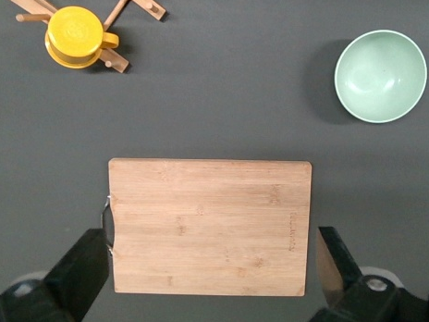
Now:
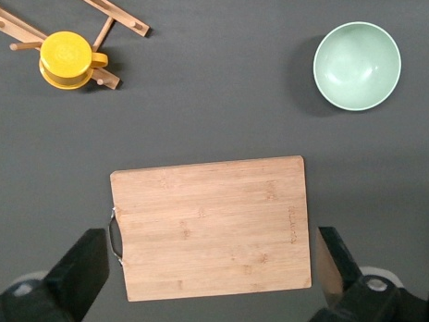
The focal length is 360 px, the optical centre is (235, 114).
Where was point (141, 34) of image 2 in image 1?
[157, 17]
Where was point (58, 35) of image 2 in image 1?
[69, 10]
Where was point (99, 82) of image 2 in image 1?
[107, 64]
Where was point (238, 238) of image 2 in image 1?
[235, 239]
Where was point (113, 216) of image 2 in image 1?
[107, 205]
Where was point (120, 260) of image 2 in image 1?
[111, 250]
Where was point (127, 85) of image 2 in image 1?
[135, 69]
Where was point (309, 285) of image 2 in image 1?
[302, 294]
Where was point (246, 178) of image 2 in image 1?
[250, 179]
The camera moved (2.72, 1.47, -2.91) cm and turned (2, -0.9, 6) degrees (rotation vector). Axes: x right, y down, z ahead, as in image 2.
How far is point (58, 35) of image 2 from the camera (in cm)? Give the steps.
Match in image 1: (69, 10)
Lens distortion: small
With the camera's turn undone = (69, 10) rotated by (-2, 0.9, -6) degrees = (68, 41)
Parallax in x = 68 − 58 = 10 px
Pixels from centre = 68 − 235 = -167 px
Depth = (focal length × move right − pixels from centre × move ahead) ÷ parallax = (360 × 2.72 − (-167) × (-2.91)) ÷ 10 = (979.2 − 485.97) ÷ 10 = 493.23 ÷ 10 = 49.3 cm
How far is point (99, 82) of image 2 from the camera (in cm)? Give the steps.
Match in image 1: (107, 64)
Lens distortion: small
With the camera's turn undone = (107, 64) rotated by (-2, 0.9, -6) degrees = (110, 90)
Parallax in x = 110 − 99 = 11 px
Pixels from centre = 110 − 235 = -125 px
Depth = (focal length × move right − pixels from centre × move ahead) ÷ parallax = (360 × 2.72 − (-125) × (-2.91)) ÷ 11 = (979.2 − 363.75) ÷ 11 = 615.45 ÷ 11 = 56.0 cm
